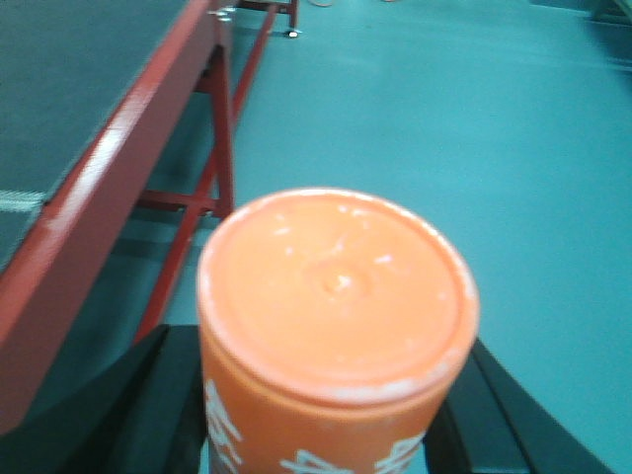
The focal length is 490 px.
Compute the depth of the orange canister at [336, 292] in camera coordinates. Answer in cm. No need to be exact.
Roughly 9 cm.
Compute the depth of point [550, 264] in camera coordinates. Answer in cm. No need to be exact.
Roughly 153 cm.
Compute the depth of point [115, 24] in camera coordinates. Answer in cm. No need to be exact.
Roughly 79 cm.
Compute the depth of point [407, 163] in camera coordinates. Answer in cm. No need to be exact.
Roughly 184 cm.
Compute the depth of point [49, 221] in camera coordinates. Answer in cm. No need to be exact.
Roughly 48 cm.
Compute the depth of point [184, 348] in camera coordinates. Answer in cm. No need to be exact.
Roughly 11 cm.
